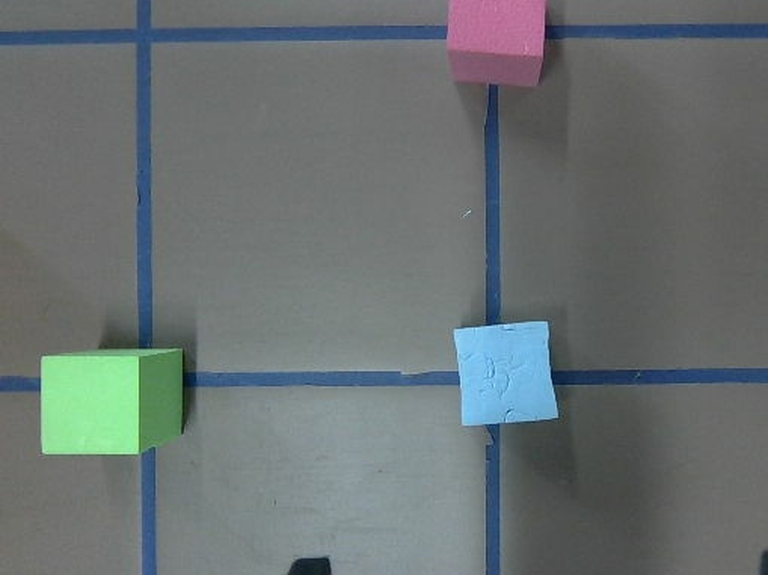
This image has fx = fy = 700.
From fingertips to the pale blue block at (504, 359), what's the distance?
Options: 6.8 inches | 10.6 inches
10.6 inches
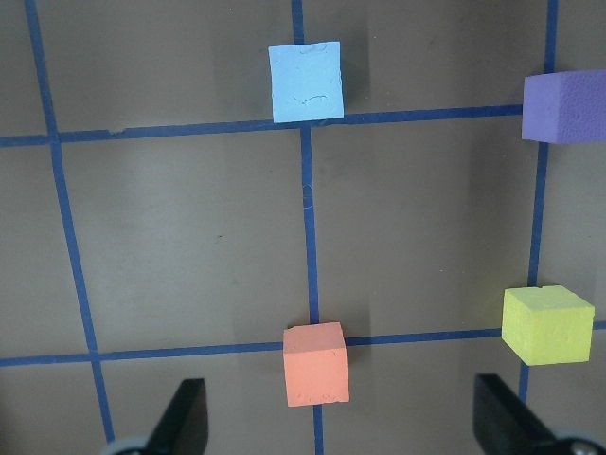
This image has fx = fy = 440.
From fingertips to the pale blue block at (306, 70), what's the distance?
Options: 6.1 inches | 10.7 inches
10.7 inches
